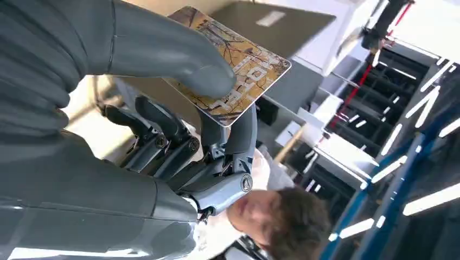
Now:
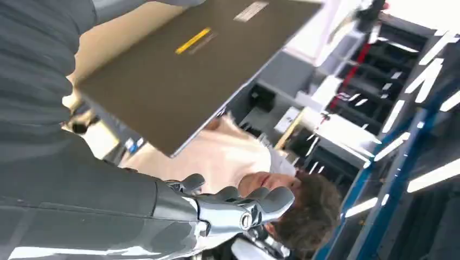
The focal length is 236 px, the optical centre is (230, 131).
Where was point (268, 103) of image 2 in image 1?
[270, 116]
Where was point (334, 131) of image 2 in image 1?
[333, 150]
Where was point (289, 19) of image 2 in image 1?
[306, 26]
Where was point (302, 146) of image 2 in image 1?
[301, 162]
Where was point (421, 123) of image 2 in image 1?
[419, 148]
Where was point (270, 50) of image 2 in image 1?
[289, 50]
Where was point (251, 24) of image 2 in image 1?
[272, 28]
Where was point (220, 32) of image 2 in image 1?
[244, 33]
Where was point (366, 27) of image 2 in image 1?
[371, 44]
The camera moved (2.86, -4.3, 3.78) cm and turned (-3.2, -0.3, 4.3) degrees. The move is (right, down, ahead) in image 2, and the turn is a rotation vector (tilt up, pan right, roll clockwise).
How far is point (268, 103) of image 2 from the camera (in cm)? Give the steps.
Same point in image 1: (270, 116)
Lens distortion: small
Corrected for the turn = (270, 116) rotated by (3.2, 0.3, -4.3) degrees = (270, 100)
Parallax in y = 100 − 103 = -3 px, too small to triangulate
Depth ≈ 301.2 cm
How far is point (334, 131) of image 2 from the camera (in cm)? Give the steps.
Same point in image 1: (333, 150)
Lens distortion: small
Corrected for the turn = (333, 150) rotated by (3.2, 0.3, -4.3) degrees = (335, 129)
Parallax in y = 129 − 131 = -2 px, too small to triangulate
Depth ≈ 504.4 cm
